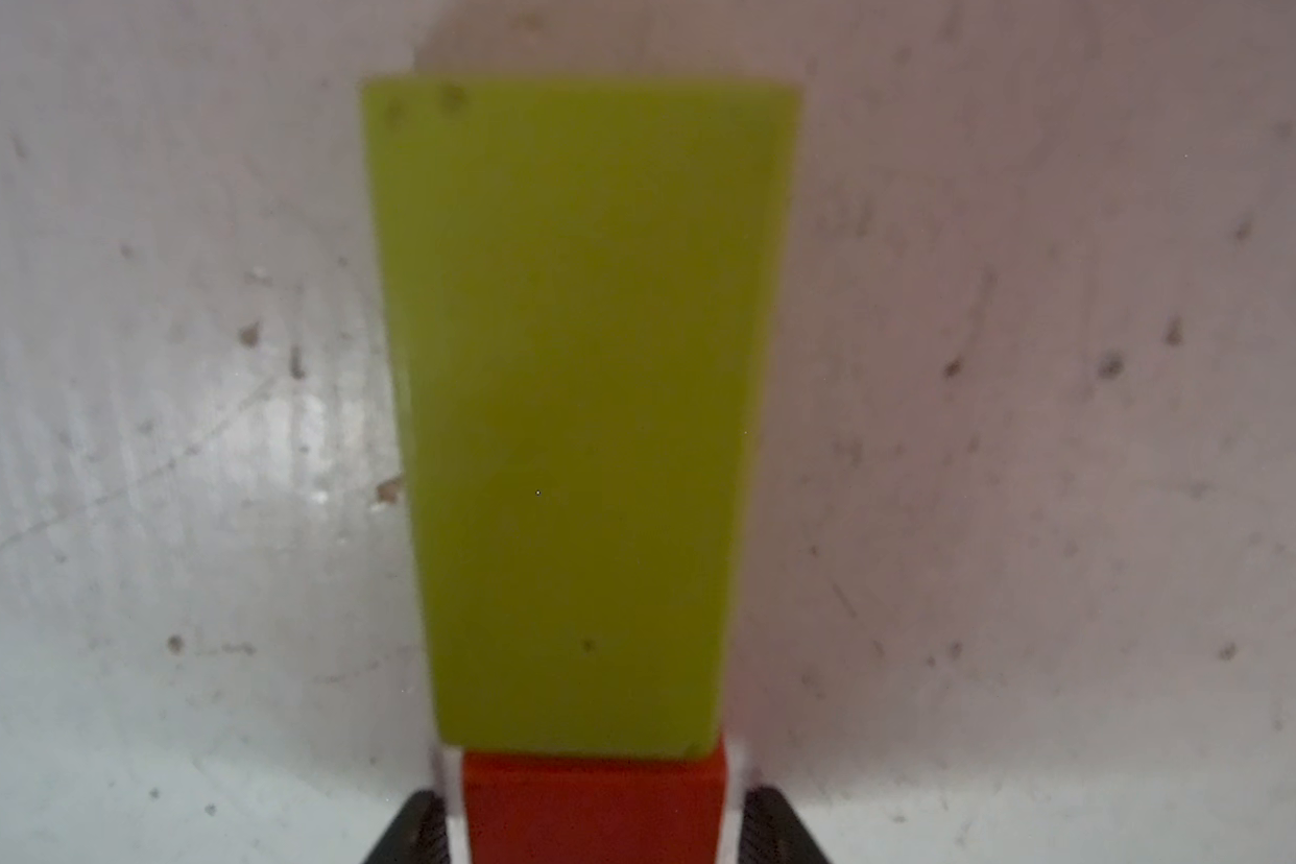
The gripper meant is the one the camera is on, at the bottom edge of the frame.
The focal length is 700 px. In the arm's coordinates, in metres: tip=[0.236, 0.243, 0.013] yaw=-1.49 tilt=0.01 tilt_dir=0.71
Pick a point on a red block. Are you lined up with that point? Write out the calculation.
Red block: at (590, 836)
Where the gripper would land: (610, 828)
Offset right in the image ≈ -0.002 m
Offset up in the image ≈ 0.010 m
Image right, in the arm's axes = (cos(yaw), sin(yaw)) = (cos(-1.49), sin(-1.49)) = (0.081, -0.997)
Image up, in the arm's axes = (-sin(yaw), cos(yaw)) = (0.997, 0.081)
Move = offset right × image right + offset up × image up = -0.002 × (0.081, -0.997) + 0.010 × (0.997, 0.081) = (0.010, 0.003) m
Target = tip + move = (0.236, 0.243) + (0.010, 0.003) = (0.246, 0.246) m
Length of the move = √(0.010² + 0.003²) = 0.010 m
Lined up (within 0.02 m)? 0.010 < 0.02, so yes
